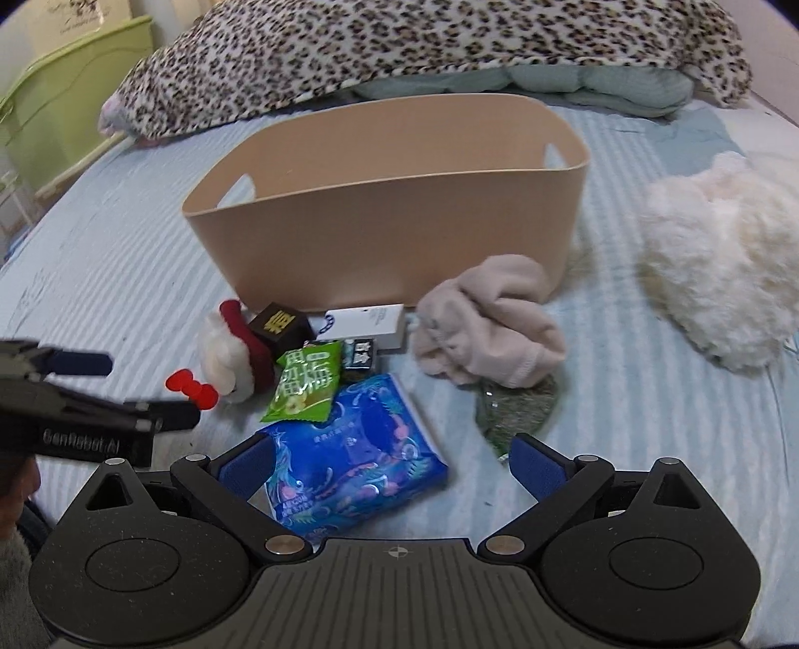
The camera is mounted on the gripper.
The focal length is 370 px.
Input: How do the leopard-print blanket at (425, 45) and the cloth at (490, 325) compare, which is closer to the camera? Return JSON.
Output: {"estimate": "cloth"}
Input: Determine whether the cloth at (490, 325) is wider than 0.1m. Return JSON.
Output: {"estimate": false}
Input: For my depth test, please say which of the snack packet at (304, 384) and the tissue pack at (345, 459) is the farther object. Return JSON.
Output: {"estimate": "snack packet"}
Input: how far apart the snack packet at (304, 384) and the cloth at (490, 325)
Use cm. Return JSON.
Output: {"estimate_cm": 11.1}
